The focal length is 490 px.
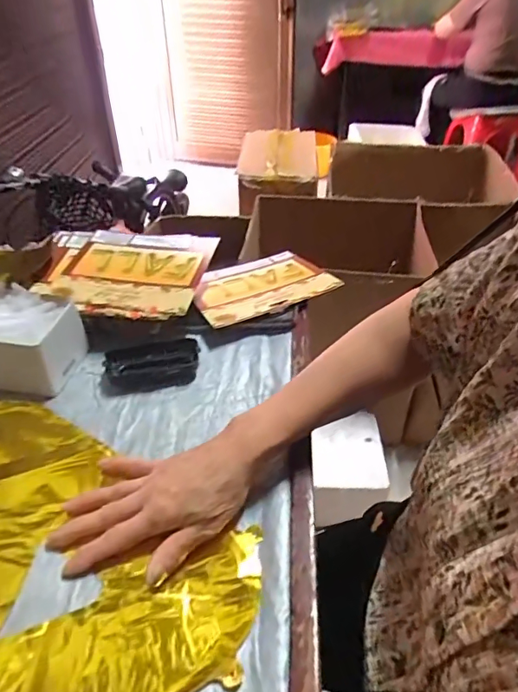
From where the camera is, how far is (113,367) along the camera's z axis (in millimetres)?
587

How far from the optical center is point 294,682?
0.335 m

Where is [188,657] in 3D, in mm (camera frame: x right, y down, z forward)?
(-51, 225, 356)

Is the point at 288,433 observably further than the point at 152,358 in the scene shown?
No

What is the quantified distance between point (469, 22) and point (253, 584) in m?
2.768

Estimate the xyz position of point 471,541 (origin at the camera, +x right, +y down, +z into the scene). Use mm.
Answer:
(118, 108, 273)

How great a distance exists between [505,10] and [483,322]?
2667 mm

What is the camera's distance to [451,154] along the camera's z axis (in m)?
1.838

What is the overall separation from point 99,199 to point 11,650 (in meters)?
1.109

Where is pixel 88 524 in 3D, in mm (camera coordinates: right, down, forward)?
(-150, 157, 434)

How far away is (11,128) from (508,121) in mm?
2261

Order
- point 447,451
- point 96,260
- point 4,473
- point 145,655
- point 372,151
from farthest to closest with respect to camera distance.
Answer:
point 372,151 → point 96,260 → point 4,473 → point 145,655 → point 447,451

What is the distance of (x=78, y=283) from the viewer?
0.651 m

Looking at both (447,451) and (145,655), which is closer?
(447,451)

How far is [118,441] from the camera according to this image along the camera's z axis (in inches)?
20.00

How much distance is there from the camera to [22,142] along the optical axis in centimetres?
173.5

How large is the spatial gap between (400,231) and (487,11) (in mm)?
1527

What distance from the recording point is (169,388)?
574 mm

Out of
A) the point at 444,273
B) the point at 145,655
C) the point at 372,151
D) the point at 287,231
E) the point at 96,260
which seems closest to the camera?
the point at 145,655

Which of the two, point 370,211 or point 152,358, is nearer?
point 152,358

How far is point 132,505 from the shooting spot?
1.424ft

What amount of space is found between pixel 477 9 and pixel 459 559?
2754 mm

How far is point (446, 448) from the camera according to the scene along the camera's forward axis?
32.6 cm
